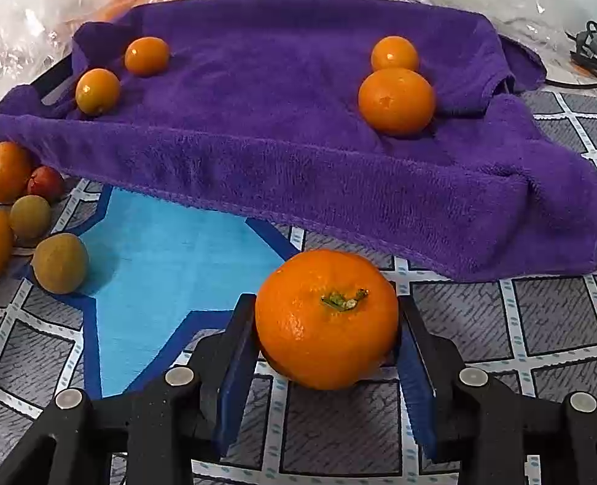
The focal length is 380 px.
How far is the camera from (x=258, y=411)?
0.116m

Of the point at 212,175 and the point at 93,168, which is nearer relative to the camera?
the point at 212,175

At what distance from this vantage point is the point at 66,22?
29.5 cm

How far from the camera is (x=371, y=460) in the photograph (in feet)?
0.334

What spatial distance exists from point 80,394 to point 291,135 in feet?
0.528

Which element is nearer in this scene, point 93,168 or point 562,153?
point 562,153

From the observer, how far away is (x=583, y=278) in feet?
0.419

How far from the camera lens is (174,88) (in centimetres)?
24.0

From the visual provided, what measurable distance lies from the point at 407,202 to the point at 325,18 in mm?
217

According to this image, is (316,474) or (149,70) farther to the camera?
(149,70)

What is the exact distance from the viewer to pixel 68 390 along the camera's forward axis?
6.9 cm

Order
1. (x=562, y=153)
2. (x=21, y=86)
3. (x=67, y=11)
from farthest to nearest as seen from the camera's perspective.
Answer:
(x=67, y=11)
(x=21, y=86)
(x=562, y=153)

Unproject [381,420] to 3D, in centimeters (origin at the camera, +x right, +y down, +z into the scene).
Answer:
(2.5, 5.8, 11.0)

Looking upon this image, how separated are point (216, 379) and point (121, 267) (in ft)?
0.336

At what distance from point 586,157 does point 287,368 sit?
205mm

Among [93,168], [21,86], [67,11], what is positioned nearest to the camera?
[93,168]

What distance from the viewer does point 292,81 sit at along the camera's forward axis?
0.230m

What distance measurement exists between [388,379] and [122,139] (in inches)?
5.97

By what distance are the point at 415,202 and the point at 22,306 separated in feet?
0.583

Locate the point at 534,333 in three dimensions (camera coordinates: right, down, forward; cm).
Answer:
(8.7, 3.6, 11.9)

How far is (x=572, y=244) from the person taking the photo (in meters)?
0.127

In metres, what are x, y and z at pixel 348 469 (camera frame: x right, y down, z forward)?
(0.014, 0.070, 0.101)

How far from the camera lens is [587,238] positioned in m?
0.127
